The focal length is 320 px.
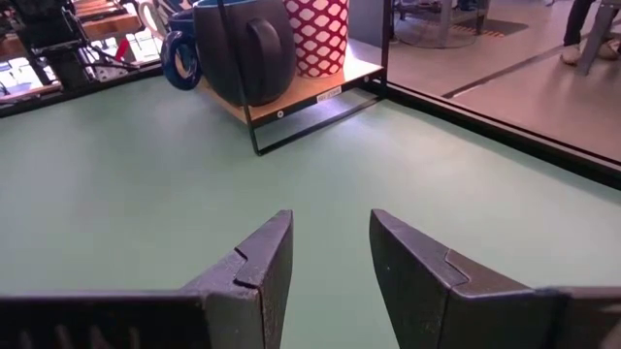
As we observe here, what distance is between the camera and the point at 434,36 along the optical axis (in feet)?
8.77

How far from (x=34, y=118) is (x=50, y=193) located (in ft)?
0.91

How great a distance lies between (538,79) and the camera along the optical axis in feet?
5.87

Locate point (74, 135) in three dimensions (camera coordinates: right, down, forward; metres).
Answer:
(-0.339, -0.058, 0.452)

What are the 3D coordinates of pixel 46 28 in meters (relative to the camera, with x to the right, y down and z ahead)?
(-0.424, -0.236, 0.504)

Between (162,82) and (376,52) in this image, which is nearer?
(376,52)

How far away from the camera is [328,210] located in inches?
10.58

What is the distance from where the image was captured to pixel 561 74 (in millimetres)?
1813

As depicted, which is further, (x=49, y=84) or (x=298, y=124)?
(x=49, y=84)

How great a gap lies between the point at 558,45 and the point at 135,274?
9.401 feet

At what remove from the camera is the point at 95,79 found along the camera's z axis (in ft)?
1.92

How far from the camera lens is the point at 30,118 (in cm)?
52.3

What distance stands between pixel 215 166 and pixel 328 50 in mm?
183

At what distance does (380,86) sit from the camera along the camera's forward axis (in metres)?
0.41

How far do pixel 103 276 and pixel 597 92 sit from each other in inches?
85.78

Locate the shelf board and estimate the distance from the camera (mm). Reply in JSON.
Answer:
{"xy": [291, 97], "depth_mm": 349}

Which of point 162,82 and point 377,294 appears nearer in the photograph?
point 377,294

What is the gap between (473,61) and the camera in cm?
211.6
